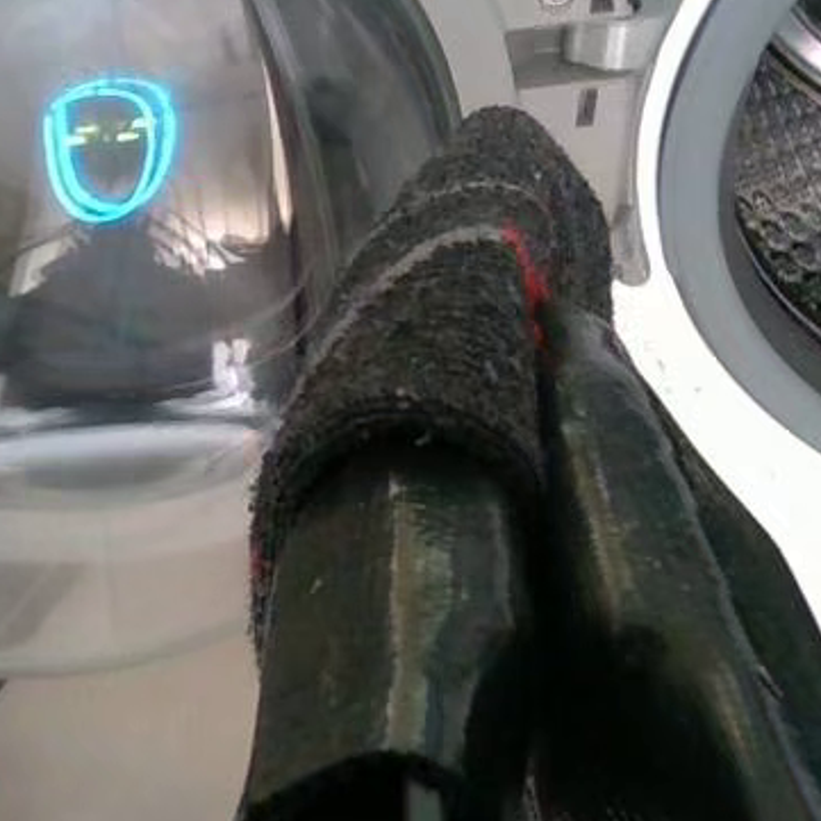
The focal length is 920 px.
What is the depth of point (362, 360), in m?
0.061
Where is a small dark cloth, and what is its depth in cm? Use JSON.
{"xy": [426, 342], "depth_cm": 6.1}
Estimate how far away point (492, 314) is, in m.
0.065
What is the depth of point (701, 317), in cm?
39.7
